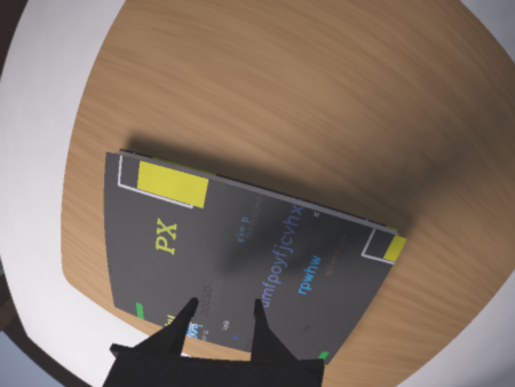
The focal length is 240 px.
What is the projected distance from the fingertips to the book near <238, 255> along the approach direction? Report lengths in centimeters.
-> 2.0 centimeters.
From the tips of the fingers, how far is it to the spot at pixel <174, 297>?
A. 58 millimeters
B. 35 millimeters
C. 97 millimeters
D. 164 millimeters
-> A.
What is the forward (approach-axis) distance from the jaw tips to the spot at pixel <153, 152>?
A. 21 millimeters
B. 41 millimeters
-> B.
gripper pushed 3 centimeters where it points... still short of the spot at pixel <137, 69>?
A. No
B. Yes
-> B.
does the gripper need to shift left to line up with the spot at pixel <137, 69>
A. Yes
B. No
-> A.
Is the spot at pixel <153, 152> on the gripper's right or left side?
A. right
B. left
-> B.
